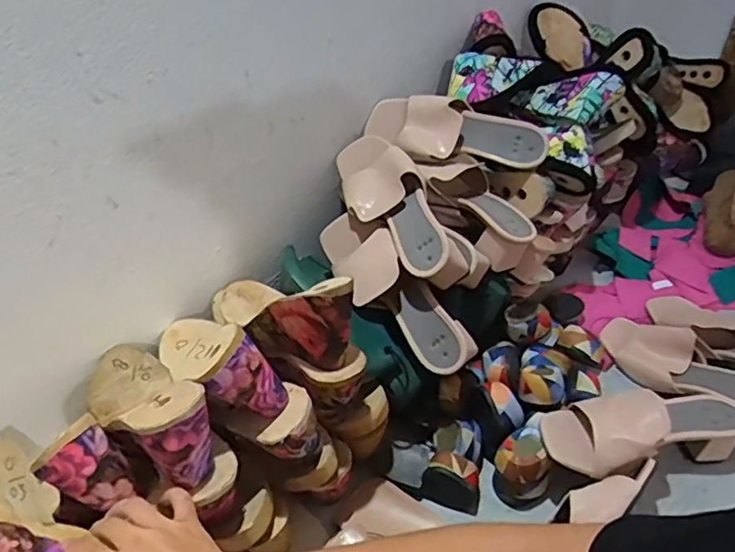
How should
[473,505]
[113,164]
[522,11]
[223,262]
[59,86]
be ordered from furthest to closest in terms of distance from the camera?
[522,11] → [223,262] → [473,505] → [113,164] → [59,86]

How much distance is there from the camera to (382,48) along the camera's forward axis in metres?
0.73

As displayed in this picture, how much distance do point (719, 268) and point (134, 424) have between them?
85.4cm

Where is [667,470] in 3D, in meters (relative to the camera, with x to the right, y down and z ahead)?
(0.342, 0.222, 0.658)

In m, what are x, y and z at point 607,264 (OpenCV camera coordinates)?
(0.384, -0.018, 0.924)

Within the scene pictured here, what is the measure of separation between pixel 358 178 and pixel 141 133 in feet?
0.86

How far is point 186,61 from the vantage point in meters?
0.55

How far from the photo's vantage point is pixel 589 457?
1.995 ft

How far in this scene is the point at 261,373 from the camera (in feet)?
1.65

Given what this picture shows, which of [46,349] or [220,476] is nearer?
[220,476]

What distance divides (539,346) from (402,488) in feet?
0.85

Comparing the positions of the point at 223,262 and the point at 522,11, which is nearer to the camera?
the point at 223,262

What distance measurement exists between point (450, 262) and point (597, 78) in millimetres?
343

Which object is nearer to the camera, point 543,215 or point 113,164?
point 113,164

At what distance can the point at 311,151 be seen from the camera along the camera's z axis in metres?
0.72

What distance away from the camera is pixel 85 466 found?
456 millimetres

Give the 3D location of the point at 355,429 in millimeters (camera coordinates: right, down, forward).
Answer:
(-13, 163, 612)

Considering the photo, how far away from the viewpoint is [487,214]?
2.354 feet

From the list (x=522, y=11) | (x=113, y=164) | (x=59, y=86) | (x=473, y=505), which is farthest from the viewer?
(x=522, y=11)

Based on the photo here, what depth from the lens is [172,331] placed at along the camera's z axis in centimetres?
66.1

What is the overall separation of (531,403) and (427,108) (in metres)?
0.39

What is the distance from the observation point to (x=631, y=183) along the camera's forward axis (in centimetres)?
97.2

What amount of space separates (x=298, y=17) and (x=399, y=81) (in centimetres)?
20.4
